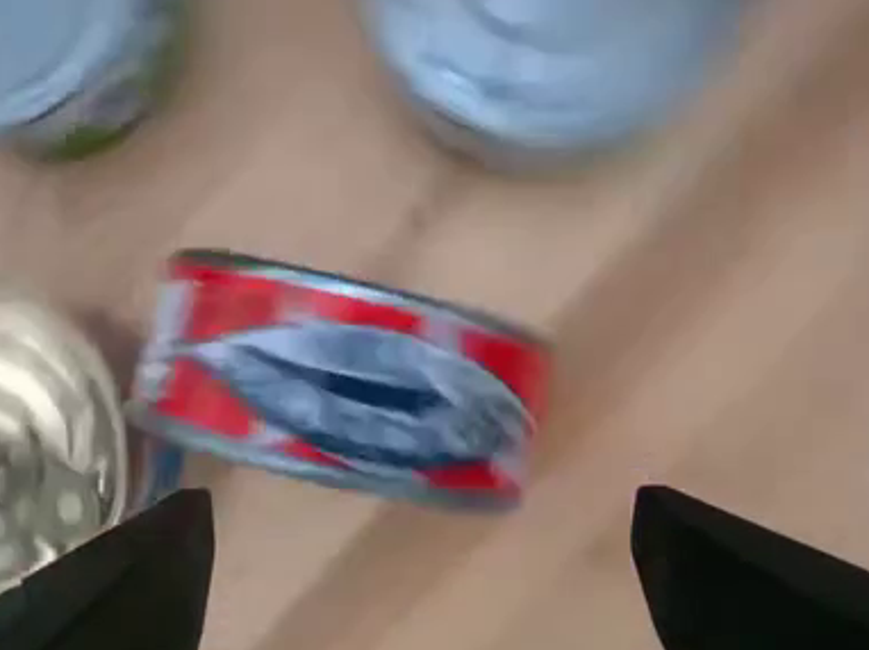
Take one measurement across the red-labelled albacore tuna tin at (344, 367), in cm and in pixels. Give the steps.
True span ≈ 3.5 cm
Edges: (317, 481), (365, 282)
Span in the image = sqrt((365 - 317)^2 + (481 - 282)^2) = 205 px
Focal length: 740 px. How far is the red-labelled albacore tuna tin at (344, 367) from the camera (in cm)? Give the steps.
Depth = focal length * true span / span in the image = 740 * 3.5 / 205 = 12.6 cm
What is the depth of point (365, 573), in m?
0.214
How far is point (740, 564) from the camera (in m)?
0.079
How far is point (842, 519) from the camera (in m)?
0.193
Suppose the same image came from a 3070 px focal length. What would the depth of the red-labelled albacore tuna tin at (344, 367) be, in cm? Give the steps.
Depth = focal length * true span / span in the image = 3070 * 3.5 / 205 = 52.4 cm
